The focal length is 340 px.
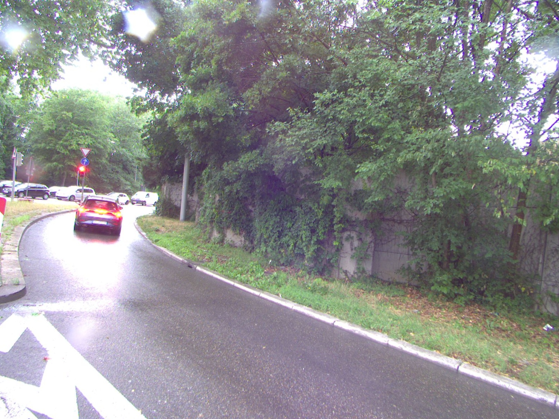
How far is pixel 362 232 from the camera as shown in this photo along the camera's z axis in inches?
360

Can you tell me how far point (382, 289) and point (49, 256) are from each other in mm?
7872

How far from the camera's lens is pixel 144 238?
15.0 m

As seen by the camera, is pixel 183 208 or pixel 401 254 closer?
pixel 401 254

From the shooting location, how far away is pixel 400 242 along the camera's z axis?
1012cm

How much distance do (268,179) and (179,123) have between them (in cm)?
318

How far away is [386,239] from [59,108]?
195ft

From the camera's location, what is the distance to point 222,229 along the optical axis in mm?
13842

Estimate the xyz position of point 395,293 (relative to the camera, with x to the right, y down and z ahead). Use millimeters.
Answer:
(2613, 1834, 7725)

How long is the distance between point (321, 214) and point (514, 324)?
14.5 feet

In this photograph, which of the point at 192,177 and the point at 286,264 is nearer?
the point at 286,264

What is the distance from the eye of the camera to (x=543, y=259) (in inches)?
292

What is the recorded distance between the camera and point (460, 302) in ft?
23.9

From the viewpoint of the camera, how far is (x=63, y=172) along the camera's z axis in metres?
53.3

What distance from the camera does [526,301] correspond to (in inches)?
285

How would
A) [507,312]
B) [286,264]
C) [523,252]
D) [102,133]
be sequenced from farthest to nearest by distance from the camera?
[102,133]
[286,264]
[523,252]
[507,312]

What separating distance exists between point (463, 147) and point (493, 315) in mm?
3650

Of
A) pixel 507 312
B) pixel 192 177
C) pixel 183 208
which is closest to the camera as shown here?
pixel 507 312

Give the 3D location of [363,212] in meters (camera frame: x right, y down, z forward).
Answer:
(2.28, 0.08, 9.40)

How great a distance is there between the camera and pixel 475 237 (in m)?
7.74

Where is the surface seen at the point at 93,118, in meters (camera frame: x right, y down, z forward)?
(-30.00, -14.04, 55.80)

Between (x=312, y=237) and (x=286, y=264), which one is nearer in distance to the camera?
(x=312, y=237)

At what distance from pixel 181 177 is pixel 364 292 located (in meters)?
21.7
